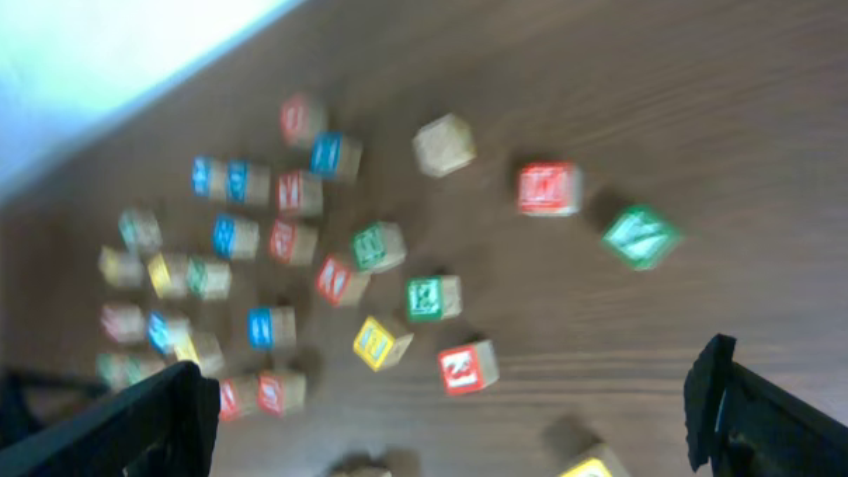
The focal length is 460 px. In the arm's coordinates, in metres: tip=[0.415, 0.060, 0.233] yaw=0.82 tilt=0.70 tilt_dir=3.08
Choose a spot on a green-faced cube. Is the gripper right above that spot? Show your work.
Green-faced cube: pixel (643, 237)
Spot straight below the gripper: (600, 304)
Error right in the picture ~ 0.031 m
Error up in the picture ~ 0.044 m
Picture right, in the arm's axes = (cos(yaw), sin(yaw)) = (cos(0.82), sin(0.82)) = (0.682, 0.731)
Picture up, in the arm's axes = (-sin(yaw), cos(yaw)) = (-0.731, 0.682)
Move = error right * picture right + error up * picture up = 0.031 * (0.682, 0.731) + 0.044 * (-0.731, 0.682) = (-0.011, 0.053) m
Goal = tip + move = (0.415, 0.060) + (-0.011, 0.053) = (0.404, 0.113) m
Distance to move = sqrt((-0.011)**2 + 0.053**2) = 0.054 m
Lined up (within 0.02 m)? 0.054 >= 0.02, so no
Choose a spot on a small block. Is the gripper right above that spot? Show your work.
Small block: pixel (442, 140)
Spot straight below the gripper: (600, 304)
Error right in the picture ~ -0.104 m
Error up in the picture ~ 0.120 m
Picture right, in the arm's axes = (cos(yaw), sin(yaw)) = (cos(0.82), sin(0.82)) = (0.682, 0.731)
Picture up, in the arm's axes = (-sin(yaw), cos(yaw)) = (-0.731, 0.682)
Move = error right * picture right + error up * picture up = -0.104 * (0.682, 0.731) + 0.120 * (-0.731, 0.682) = (-0.159, 0.006) m
Goal = tip + move = (0.415, 0.060) + (-0.159, 0.006) = (0.256, 0.066) m
Distance to move = sqrt((-0.159)**2 + 0.006**2) = 0.159 m
Lined up (within 0.02 m)? 0.159 >= 0.02, so no
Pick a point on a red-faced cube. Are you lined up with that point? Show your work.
Red-faced cube: pixel (468, 364)
Spot straight below the gripper: (600, 304)
Error right in the picture ~ -0.085 m
Error up in the picture ~ -0.042 m
Picture right, in the arm's axes = (cos(yaw), sin(yaw)) = (cos(0.82), sin(0.82)) = (0.682, 0.731)
Picture up, in the arm's axes = (-sin(yaw), cos(yaw)) = (-0.731, 0.682)
Move = error right * picture right + error up * picture up = -0.085 * (0.682, 0.731) + (-0.042) * (-0.731, 0.682) = (-0.027, -0.091) m
Goal = tip + move = (0.415, 0.060) + (-0.027, -0.091) = (0.388, -0.031) m
Distance to move = sqrt((-0.027)**2 + (-0.091)**2) = 0.095 m
Lined up (within 0.02 m)? 0.095 >= 0.02, so no
